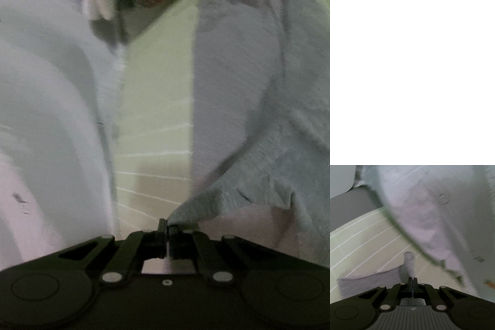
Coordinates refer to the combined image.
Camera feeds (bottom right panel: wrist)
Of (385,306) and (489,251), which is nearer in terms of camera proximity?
(385,306)

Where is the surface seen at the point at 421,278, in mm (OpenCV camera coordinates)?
(25, 86, 258)

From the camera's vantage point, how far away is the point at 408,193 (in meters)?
0.214

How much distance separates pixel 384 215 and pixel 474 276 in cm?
36.8

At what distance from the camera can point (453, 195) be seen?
0.185 meters

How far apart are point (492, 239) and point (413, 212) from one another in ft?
0.708

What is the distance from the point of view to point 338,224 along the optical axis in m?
0.216

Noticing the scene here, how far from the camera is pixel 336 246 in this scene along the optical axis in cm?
19.2

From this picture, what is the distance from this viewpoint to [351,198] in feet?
0.900

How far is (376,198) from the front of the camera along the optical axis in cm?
32.3

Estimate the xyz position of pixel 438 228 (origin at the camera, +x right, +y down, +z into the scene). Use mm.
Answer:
(72, -52, 251)

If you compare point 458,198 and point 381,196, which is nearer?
point 458,198

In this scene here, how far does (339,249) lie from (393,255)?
0.150 m

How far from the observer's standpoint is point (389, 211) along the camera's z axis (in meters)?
0.241

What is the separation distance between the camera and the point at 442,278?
286 mm

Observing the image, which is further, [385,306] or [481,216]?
[481,216]

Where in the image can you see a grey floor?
(337, 208)

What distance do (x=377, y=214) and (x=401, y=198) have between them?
0.371 ft
